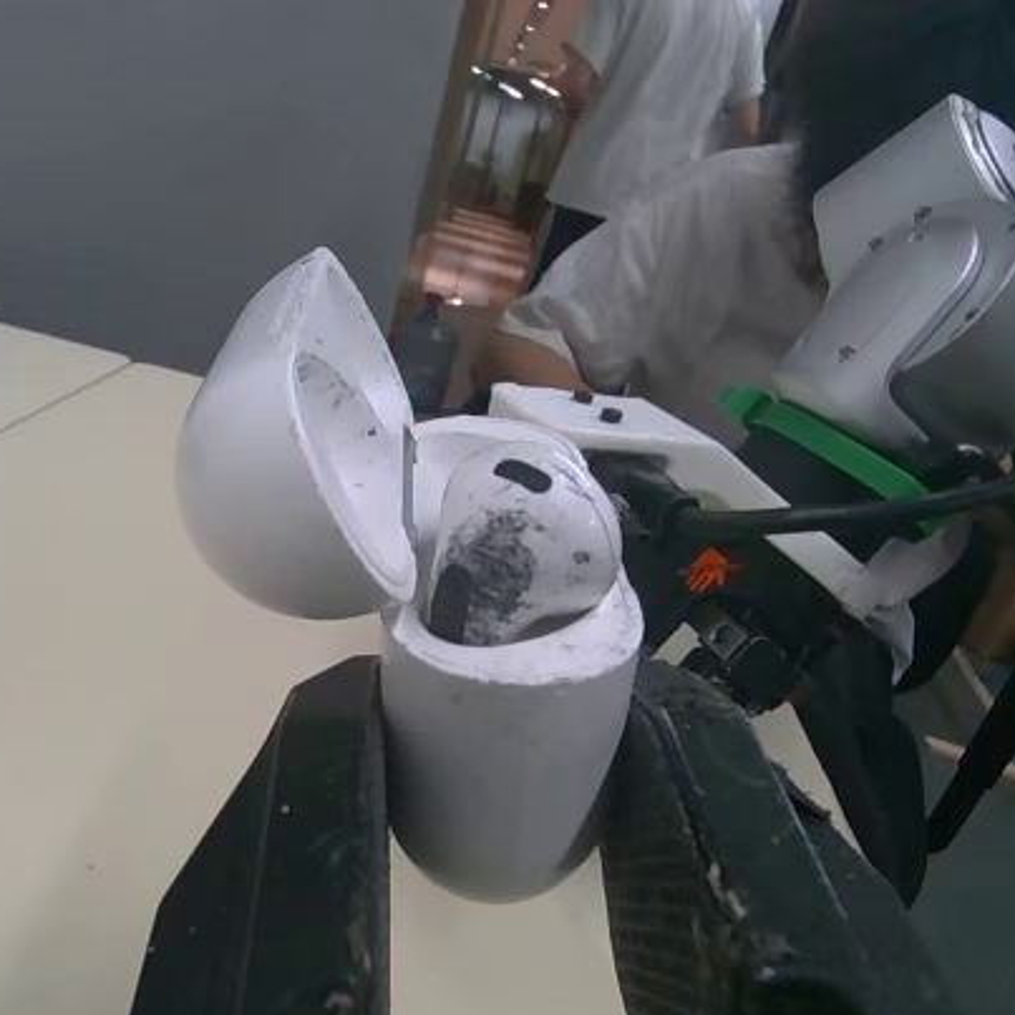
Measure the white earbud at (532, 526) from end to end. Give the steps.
Actual size: about 1.5 cm
Endpoints: (514, 640), (545, 446)
Size in the image = sqrt((545 - 514)^2 + (640 - 446)^2) = 196 px
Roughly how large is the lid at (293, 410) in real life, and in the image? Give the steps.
Actual size: about 2.8 cm
Endpoints: (291, 268), (297, 616)
Size in the image = sqrt((297 - 291)^2 + (616 - 268)^2) = 348 px
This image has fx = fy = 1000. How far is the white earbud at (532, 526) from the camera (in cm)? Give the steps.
Depth = focal length * actual size / size in the image = 1000 * 1.5 / 196 = 7.7 cm
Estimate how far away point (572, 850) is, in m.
0.081
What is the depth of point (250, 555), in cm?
7.2
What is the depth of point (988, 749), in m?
0.900
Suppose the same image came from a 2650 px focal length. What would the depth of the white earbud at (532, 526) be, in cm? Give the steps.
Depth = focal length * actual size / size in the image = 2650 * 1.5 / 196 = 20.3 cm
